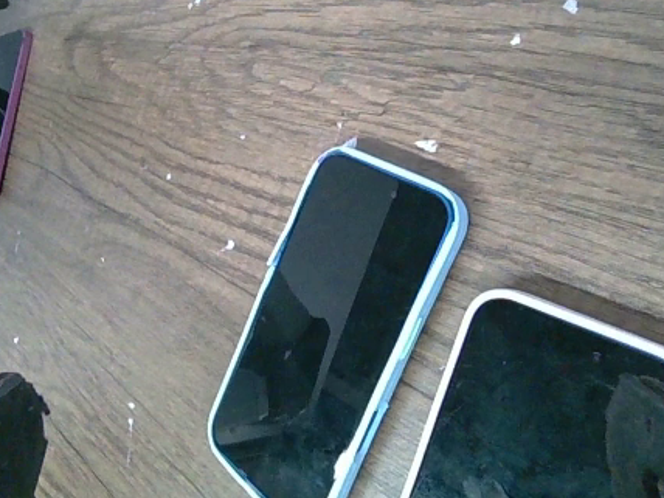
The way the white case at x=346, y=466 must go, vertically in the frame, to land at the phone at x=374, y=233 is up.
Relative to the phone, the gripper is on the left.
